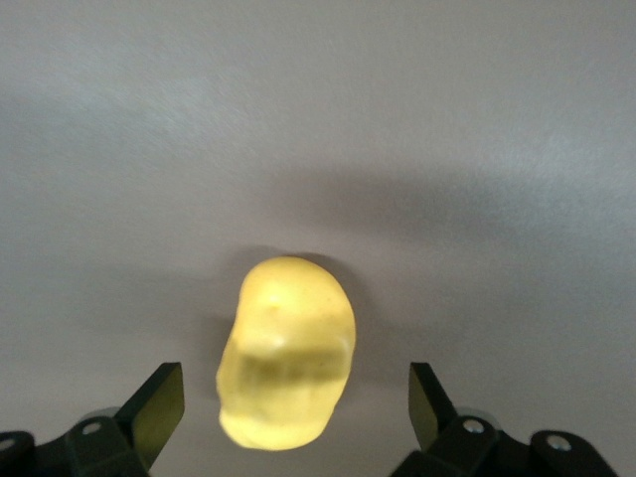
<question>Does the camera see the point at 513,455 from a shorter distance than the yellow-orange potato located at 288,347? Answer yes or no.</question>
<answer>yes</answer>
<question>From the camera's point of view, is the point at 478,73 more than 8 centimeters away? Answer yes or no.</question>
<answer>yes</answer>
